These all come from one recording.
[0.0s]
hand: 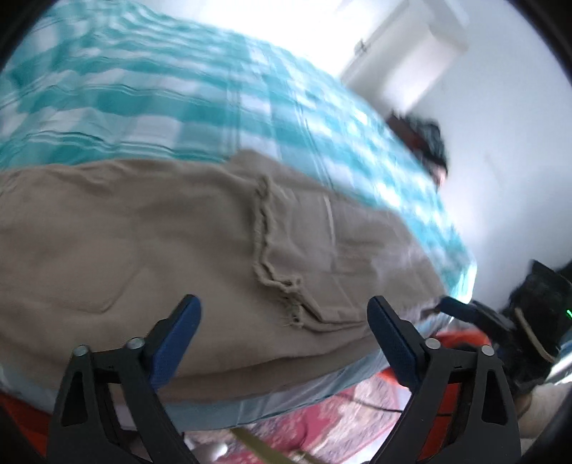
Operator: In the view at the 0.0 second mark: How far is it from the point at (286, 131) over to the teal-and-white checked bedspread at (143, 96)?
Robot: 283 millimeters.
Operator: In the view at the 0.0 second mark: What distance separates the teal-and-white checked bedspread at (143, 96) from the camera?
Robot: 264 millimeters.
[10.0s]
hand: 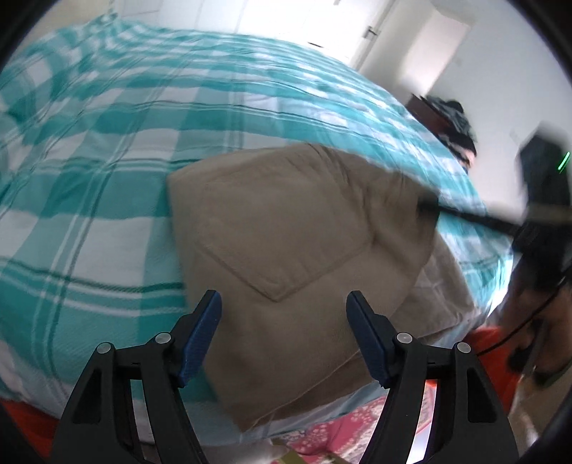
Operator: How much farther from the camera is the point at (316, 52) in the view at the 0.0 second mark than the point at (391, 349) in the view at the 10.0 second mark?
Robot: 1562 millimeters.
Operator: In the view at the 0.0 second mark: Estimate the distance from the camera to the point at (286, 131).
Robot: 399 millimeters.
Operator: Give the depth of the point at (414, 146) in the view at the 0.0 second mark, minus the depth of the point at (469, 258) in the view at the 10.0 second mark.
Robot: 1277 millimeters.
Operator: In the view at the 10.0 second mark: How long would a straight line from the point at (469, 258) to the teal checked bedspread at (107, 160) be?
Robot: 634 millimeters.
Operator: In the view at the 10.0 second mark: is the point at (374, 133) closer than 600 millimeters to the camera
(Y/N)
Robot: Y.
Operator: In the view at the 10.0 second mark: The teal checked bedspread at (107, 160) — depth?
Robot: 212 millimeters.
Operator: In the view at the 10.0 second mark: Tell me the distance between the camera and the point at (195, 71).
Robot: 412 millimeters.
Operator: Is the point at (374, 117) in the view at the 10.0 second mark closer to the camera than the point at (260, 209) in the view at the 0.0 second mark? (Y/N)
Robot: N.
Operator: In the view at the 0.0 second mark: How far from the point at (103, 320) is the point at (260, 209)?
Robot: 178 millimeters.
